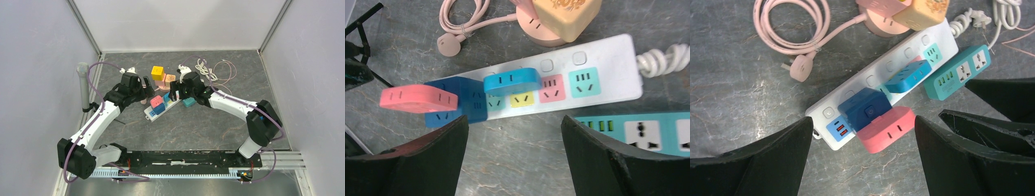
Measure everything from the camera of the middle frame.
What's the fingertip-to-target distance if the target is the light blue plug located at (512, 81)?
[1] 16.3 centimetres
[2] 5.2 centimetres
[3] 3.0 centimetres
[4] 9.2 centimetres
-> 2
